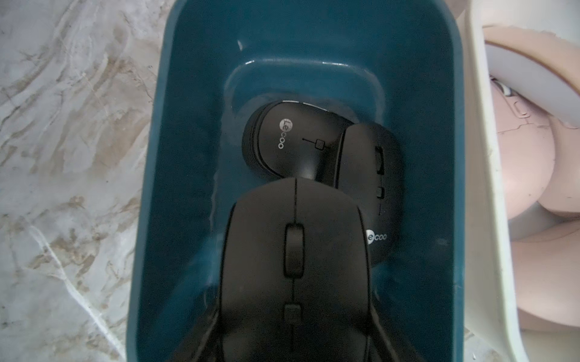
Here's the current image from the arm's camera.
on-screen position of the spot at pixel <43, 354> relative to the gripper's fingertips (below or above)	below
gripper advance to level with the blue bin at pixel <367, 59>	11.9 cm
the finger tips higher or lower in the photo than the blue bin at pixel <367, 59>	lower
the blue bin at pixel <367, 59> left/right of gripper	right
